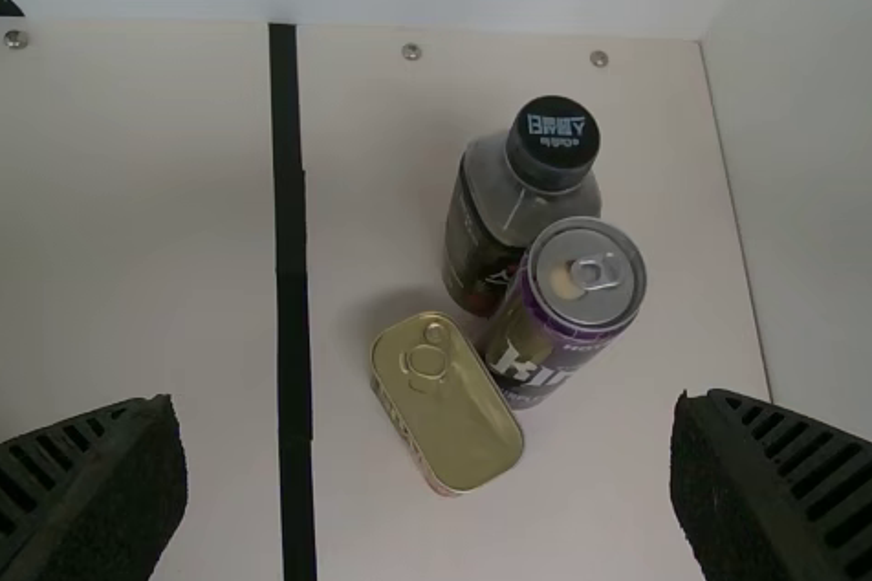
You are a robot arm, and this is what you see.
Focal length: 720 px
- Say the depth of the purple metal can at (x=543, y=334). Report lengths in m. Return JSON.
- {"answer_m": 0.326}
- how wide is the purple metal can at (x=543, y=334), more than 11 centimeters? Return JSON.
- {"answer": false}
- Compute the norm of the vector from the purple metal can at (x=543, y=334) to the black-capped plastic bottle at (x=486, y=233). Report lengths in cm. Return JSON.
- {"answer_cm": 6.5}
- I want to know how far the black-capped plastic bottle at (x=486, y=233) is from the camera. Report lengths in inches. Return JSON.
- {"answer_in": 14.0}
